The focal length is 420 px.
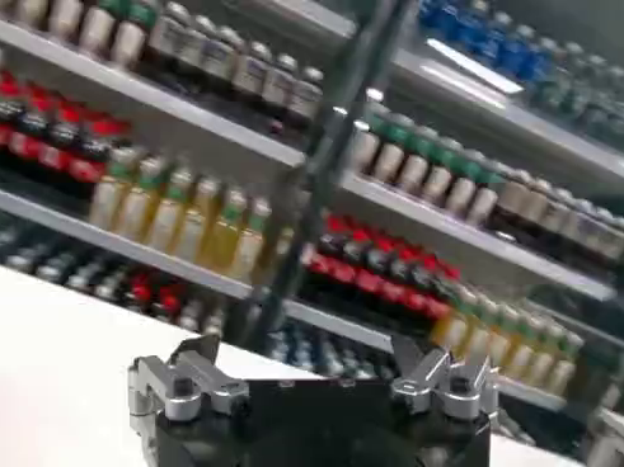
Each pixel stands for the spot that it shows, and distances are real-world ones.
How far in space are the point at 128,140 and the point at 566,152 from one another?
125.7cm

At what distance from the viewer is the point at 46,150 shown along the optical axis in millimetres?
930

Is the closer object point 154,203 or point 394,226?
point 154,203

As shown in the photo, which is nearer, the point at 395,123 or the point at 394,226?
the point at 395,123

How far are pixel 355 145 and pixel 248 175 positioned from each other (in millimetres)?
474

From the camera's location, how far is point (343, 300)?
3.750 ft

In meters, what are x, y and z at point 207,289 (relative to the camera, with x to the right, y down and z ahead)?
(-0.308, 0.167, 1.217)

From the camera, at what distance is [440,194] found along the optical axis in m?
1.169

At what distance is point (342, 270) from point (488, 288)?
709mm

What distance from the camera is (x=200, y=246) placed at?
1039 millimetres

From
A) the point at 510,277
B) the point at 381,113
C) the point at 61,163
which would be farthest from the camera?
the point at 510,277

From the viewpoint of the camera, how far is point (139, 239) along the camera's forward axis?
1005 mm

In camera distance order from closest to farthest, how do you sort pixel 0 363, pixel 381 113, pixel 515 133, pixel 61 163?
1. pixel 0 363
2. pixel 61 163
3. pixel 381 113
4. pixel 515 133

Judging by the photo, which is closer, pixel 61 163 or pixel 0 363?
pixel 0 363

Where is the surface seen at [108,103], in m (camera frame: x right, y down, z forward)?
(-0.607, -0.389, 1.211)

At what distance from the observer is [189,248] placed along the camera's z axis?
1026 mm

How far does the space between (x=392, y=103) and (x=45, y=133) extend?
0.946 meters

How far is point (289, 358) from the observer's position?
3.847 ft

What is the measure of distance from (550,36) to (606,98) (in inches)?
9.42

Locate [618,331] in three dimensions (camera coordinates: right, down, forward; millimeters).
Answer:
(866, 280, 1240)

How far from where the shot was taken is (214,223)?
1.048m

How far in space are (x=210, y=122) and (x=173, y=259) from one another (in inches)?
13.50

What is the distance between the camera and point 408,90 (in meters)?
1.261
